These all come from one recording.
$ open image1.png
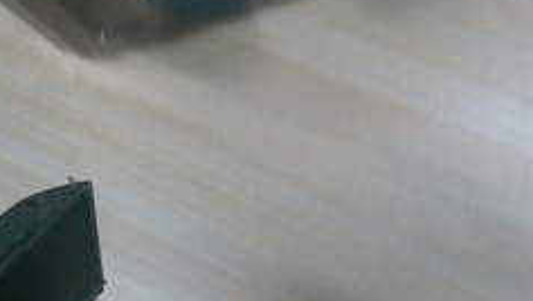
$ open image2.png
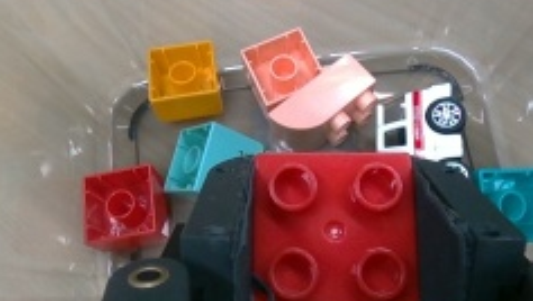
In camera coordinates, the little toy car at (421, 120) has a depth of 205 mm.
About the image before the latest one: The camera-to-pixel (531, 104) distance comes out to 170 mm.
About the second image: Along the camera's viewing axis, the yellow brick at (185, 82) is 235 mm out.
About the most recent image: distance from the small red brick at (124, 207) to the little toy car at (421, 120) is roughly 134 mm
